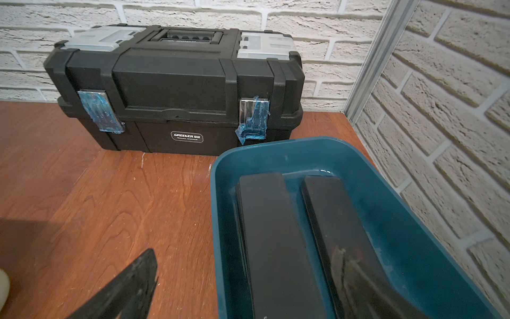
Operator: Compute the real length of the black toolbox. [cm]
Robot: My estimate is 36.9 centimeters.
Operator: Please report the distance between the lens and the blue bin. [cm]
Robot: About 22.8 centimeters from the camera.
